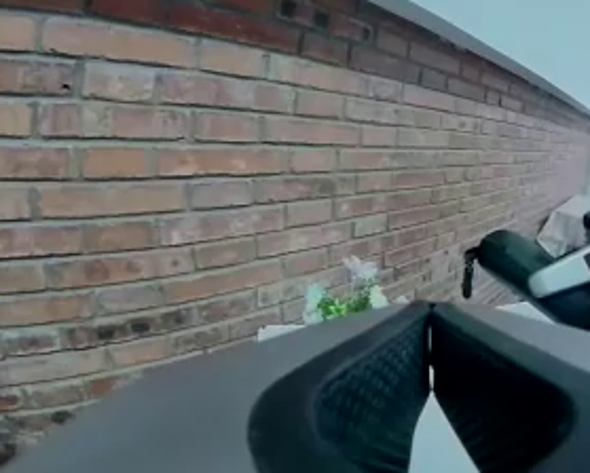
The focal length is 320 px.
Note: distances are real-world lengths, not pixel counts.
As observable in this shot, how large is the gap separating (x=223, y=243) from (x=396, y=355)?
57.6 cm

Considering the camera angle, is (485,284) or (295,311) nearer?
(295,311)

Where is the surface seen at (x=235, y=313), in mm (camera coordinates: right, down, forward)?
(-125, 161, 719)

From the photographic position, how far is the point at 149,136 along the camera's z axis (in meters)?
0.514

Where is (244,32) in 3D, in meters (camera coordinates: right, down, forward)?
(-0.110, -0.339, 0.502)

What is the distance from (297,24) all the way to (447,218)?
78.1 centimetres

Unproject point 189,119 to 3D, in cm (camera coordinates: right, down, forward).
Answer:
(-18.3, -18.4, 53.0)

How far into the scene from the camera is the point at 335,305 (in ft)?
1.720

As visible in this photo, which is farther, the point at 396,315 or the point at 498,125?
the point at 498,125

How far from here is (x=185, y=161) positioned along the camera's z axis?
0.556 metres

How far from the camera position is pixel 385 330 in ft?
0.317

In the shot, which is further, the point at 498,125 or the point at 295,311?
the point at 498,125

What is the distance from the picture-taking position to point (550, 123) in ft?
4.163

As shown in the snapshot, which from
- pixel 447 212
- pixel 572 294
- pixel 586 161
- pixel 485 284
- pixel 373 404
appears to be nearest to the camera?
pixel 373 404

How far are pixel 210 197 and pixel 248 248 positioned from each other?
0.133m

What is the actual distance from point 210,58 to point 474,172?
0.937 m

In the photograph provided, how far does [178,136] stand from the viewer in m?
0.533

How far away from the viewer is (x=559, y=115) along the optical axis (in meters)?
1.305

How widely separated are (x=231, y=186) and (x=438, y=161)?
2.020 ft

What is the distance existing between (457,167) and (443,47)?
1.337 ft

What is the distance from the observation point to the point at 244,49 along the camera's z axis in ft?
1.693

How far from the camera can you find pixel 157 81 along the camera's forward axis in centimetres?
48.3

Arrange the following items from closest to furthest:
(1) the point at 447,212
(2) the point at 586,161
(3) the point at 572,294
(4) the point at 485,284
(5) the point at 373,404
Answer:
1. (5) the point at 373,404
2. (3) the point at 572,294
3. (1) the point at 447,212
4. (4) the point at 485,284
5. (2) the point at 586,161
